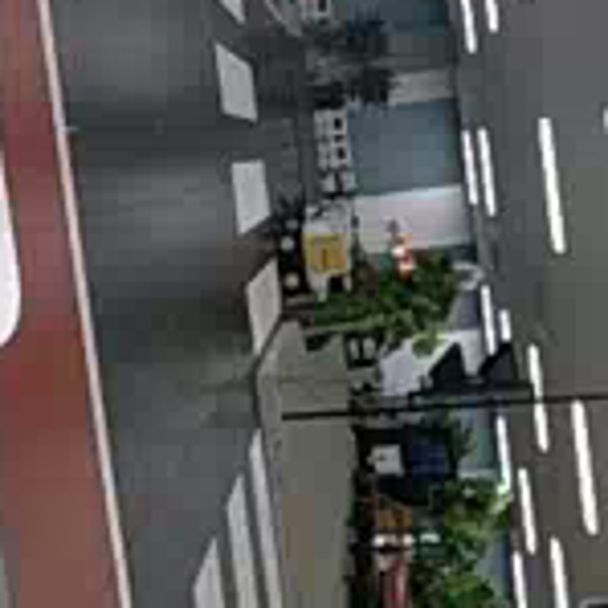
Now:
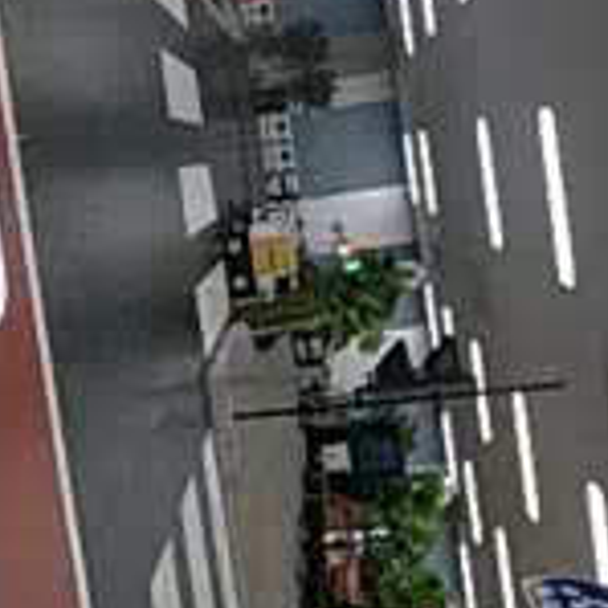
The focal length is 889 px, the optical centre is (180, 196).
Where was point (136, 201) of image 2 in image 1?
[187, 198]
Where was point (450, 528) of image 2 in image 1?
[503, 536]
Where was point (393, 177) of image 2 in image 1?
[451, 176]
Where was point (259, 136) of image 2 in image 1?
[314, 133]
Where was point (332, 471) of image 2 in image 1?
[383, 474]
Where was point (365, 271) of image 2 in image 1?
[420, 271]
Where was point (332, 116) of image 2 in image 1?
[390, 113]
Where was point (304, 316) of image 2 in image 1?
[356, 316]
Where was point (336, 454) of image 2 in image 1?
[387, 457]
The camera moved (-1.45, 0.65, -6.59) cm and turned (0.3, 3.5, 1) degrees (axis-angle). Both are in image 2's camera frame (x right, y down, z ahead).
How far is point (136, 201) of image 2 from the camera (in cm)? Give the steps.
Match in image 1: (187, 198)
Lens distortion: small
Without the rotation = (187, 198) rotated by (-0.3, -3.5, -1) degrees = (133, 203)
Disparity in x = 133 - 136 = -3 px, too small to triangulate
Depth by eye: about 535.3 cm
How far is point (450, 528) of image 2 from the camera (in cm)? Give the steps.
Match in image 1: (503, 536)
Lens distortion: small
Without the rotation = (503, 536) rotated by (-0.3, -3.5, -1) degrees = (449, 529)
Disparity in x = 449 - 450 = -1 px, too small to triangulate
Depth by eye: about 1134.6 cm
